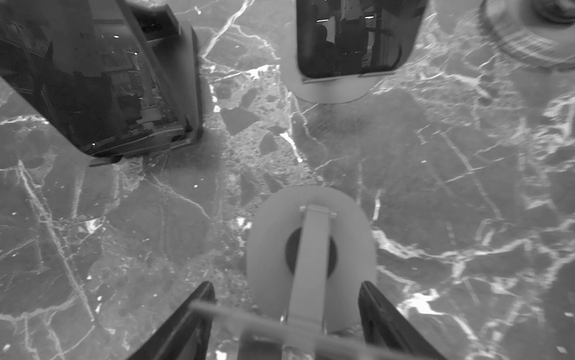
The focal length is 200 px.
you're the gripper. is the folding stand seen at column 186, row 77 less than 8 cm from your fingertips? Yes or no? No.
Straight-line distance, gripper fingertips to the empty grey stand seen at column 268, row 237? Approximately 4.4 cm.
